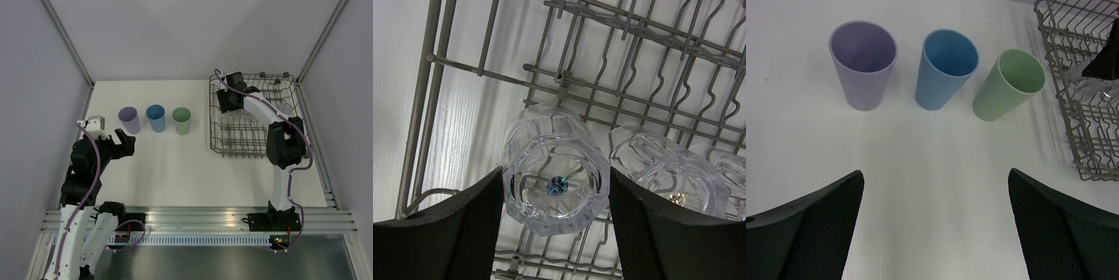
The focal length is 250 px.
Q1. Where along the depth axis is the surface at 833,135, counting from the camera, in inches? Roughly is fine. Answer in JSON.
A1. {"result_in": 16}

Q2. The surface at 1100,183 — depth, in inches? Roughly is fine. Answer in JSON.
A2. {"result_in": 20}

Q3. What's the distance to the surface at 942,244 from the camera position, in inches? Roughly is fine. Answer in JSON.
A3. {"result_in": 15}

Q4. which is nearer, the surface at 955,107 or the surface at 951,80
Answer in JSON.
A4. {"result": "surface at 951,80"}

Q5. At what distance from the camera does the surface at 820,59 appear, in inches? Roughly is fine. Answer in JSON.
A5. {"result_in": 17}

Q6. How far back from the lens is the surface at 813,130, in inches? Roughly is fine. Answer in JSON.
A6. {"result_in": 15}

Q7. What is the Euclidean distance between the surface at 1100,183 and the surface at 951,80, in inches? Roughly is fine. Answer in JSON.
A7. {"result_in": 16}

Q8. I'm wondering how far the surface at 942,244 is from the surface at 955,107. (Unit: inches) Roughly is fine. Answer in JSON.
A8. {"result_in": 10}

